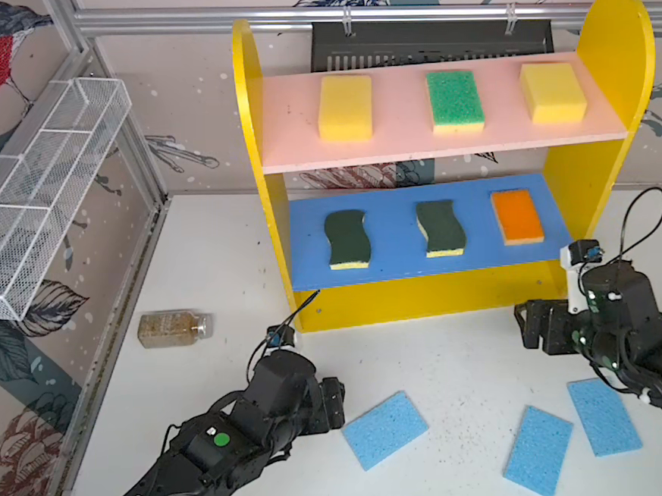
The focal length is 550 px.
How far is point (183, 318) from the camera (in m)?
0.98
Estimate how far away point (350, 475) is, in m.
0.85
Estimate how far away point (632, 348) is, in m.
0.58
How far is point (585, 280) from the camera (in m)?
0.61
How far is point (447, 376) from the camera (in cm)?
94.1
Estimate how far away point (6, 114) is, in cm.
84.6
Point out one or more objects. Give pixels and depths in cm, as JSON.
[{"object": "orange sponge", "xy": [519, 223], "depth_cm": 96.7}, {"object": "green yellow sponge", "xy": [456, 109], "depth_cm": 73.9}, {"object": "black vent panel", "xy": [336, 47], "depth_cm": 95.6}, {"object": "yellow shelf frame", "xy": [627, 58], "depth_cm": 68.5}, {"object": "pink upper shelf board", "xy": [400, 115], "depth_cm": 75.8}, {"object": "seasoning jar", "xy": [166, 328], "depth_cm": 96.1}]
